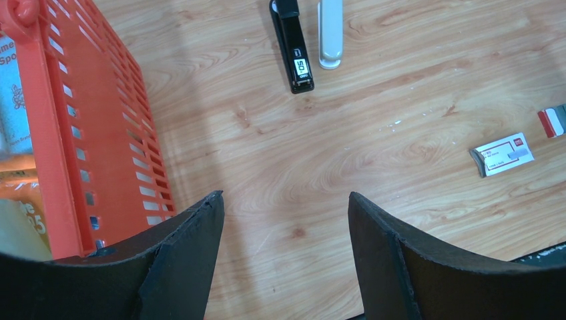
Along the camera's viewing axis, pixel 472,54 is 40 centimetres out.
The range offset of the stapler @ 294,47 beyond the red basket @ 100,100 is 13 centimetres.
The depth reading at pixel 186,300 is 9 centimetres.
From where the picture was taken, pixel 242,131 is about 39 centimetres away.
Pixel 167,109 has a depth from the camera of 40 centimetres.
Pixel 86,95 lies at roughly 22 centimetres from the camera.
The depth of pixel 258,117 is 39 centimetres.
